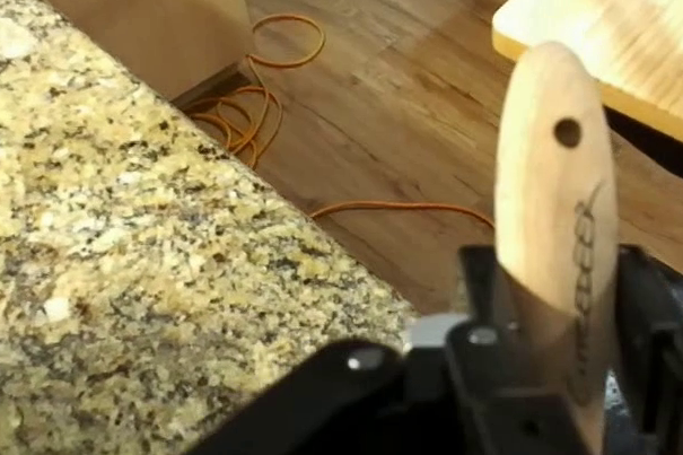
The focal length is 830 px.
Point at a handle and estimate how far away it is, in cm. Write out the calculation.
Pixel: (555, 193)
Opposite edges: (497, 251), (617, 250)
Apparent span = √((617 - 497)² + (251 - 250)²) = 120 px
True span ≈ 2.2 cm
Distance = focal length × true span / apparent span = 830 × 2.2 / 120 = 15.2 cm
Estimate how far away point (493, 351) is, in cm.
12.3
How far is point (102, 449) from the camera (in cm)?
38.1
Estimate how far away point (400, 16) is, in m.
1.937
